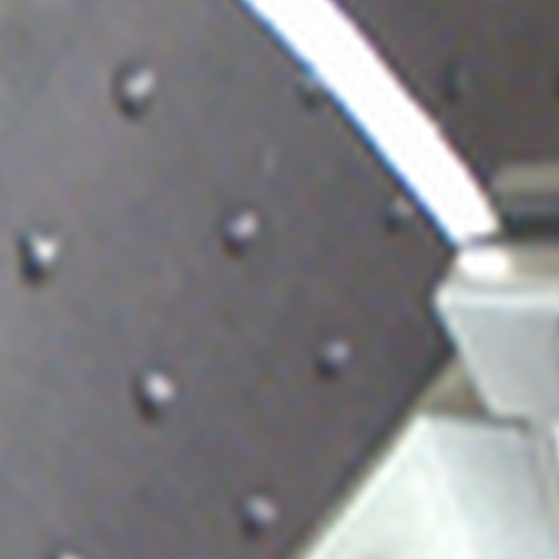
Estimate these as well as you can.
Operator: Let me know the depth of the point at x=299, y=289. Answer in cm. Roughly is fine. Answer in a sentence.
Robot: The camera is separated from the point at x=299, y=289 by 18 cm.
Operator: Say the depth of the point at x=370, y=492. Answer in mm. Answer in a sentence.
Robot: The range from the camera to the point at x=370, y=492 is 182 mm.
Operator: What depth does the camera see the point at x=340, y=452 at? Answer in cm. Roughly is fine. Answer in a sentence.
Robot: The estimated depth of the point at x=340, y=452 from the camera is 18 cm.
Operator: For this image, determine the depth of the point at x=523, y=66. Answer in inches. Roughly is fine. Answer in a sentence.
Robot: From where the picture was taken, the point at x=523, y=66 is about 8 in away.
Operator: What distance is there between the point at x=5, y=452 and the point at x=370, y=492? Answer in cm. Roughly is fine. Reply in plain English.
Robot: Straight-line distance, the point at x=5, y=452 to the point at x=370, y=492: 7 cm.
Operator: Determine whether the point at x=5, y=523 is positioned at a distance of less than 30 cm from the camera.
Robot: yes
